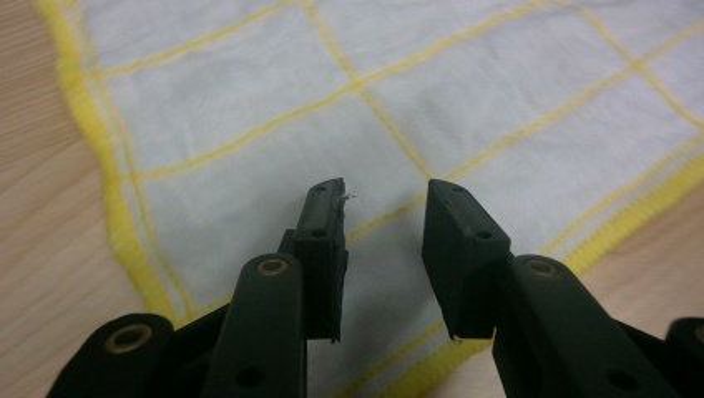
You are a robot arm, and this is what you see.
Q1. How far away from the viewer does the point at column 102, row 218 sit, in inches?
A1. approximately 4.3 inches

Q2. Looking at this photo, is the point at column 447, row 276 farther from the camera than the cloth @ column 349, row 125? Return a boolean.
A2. false

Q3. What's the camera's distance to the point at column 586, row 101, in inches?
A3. approximately 5.2 inches

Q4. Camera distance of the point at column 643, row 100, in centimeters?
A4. approximately 13.5 centimeters

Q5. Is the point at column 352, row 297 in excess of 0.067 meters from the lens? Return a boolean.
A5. true

